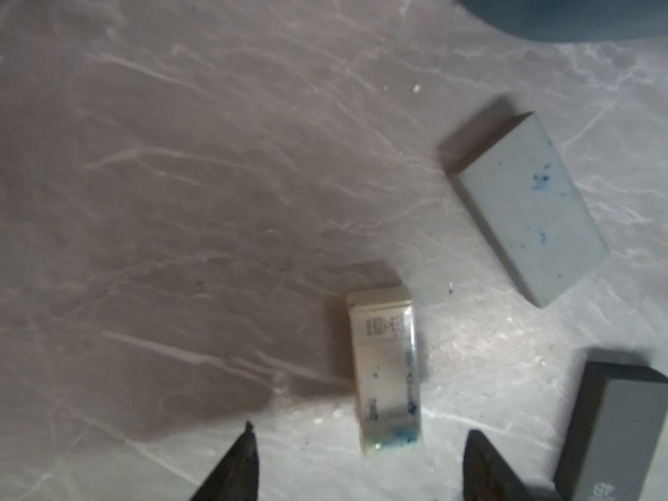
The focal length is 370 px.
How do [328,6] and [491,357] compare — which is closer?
[328,6]

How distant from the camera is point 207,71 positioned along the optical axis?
9.2 cm

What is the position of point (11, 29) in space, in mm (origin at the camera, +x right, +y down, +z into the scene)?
(-73, -47, 89)

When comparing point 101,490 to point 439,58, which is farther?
point 101,490

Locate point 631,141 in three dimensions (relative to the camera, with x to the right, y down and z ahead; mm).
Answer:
(86, -30, 99)

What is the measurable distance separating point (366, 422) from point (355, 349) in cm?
2.1

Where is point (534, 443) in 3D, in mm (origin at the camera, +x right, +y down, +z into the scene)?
(68, 61, 120)

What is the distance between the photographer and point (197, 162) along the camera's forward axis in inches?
3.81

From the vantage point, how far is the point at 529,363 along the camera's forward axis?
0.114 metres

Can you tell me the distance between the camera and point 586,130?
0.322 ft

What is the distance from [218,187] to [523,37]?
0.085m

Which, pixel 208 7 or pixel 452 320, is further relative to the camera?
pixel 452 320

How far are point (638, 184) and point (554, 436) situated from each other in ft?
0.265

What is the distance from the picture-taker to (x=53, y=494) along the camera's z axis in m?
0.116

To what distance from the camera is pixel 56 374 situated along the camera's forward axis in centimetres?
10.8

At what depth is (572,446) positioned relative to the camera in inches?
4.60

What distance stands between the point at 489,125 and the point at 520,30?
0.072 ft

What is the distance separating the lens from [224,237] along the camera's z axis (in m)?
0.101

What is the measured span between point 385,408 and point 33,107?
112 millimetres

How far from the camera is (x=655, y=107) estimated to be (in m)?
0.097

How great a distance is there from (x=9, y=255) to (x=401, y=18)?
113 millimetres
